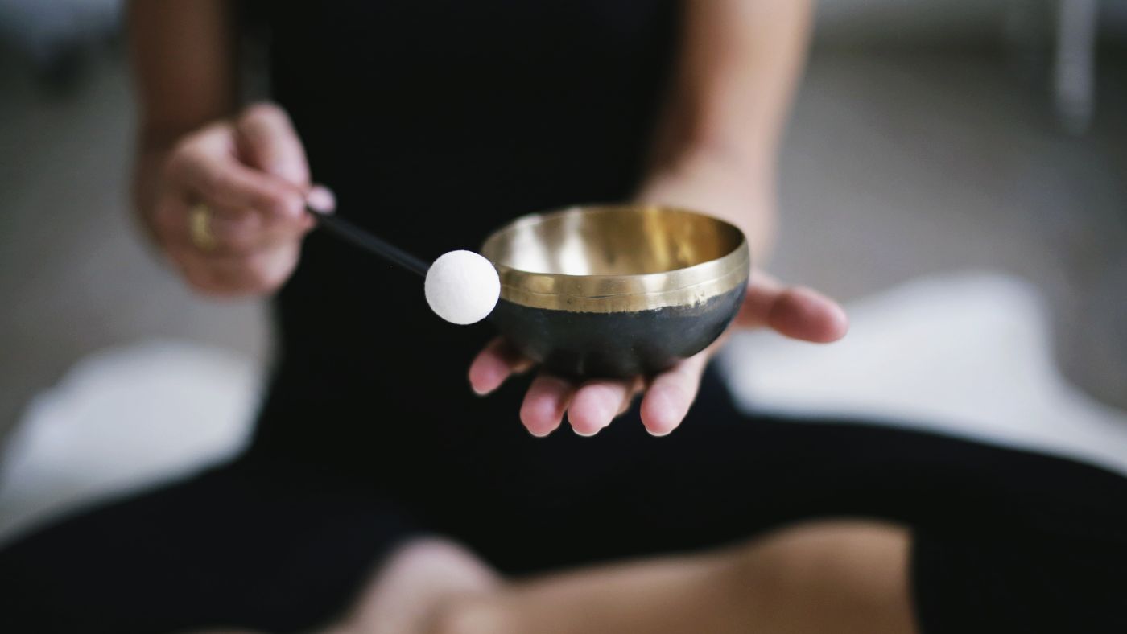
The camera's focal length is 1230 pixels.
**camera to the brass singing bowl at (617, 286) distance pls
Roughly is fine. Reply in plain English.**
The photo places the brass singing bowl at (617, 286) at a depth of 517mm.

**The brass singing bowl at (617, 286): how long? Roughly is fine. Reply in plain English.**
Taking its longest dimension, the brass singing bowl at (617, 286) measures about 108mm.

